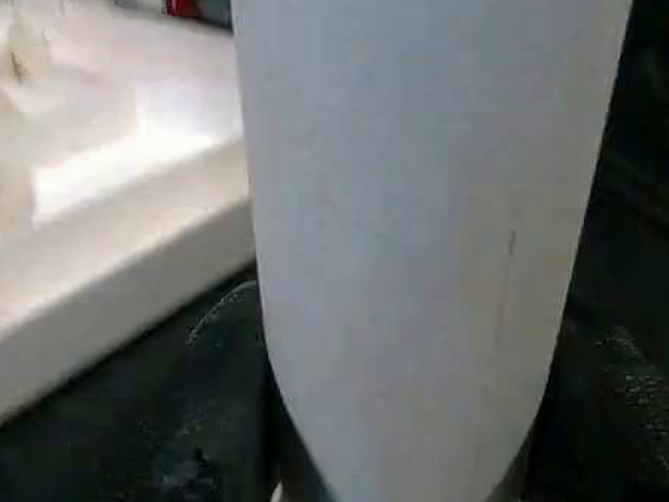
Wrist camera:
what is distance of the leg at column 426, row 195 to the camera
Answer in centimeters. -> Its depth is about 5.3 cm.
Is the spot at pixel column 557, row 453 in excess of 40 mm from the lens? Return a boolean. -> true
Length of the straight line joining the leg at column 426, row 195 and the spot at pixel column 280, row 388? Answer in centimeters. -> Roughly 3.2 cm in a straight line.
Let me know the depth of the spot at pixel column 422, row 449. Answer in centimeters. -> Depth: 6.5 cm.
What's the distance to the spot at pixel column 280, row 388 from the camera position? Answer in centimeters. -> Its depth is about 7.1 cm.
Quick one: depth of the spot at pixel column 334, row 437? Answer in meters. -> 0.068 m.
